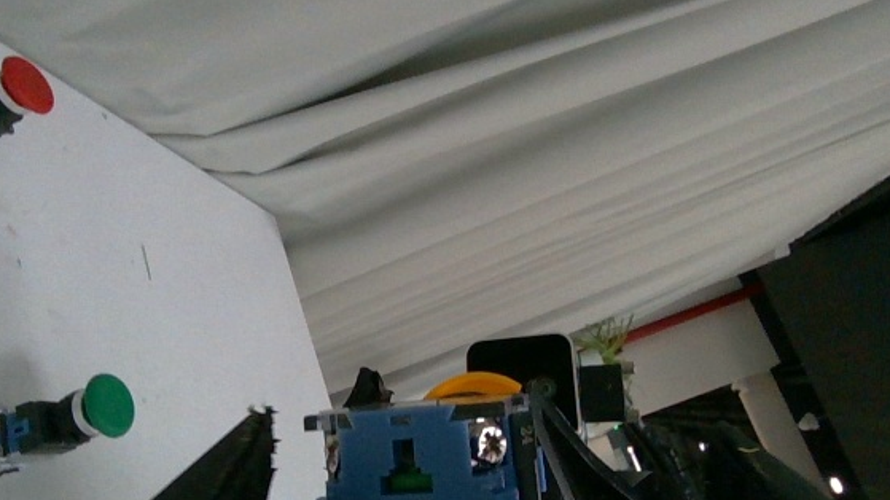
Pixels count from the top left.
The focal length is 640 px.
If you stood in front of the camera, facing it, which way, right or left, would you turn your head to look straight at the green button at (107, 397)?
right

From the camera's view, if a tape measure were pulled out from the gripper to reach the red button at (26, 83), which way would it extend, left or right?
left

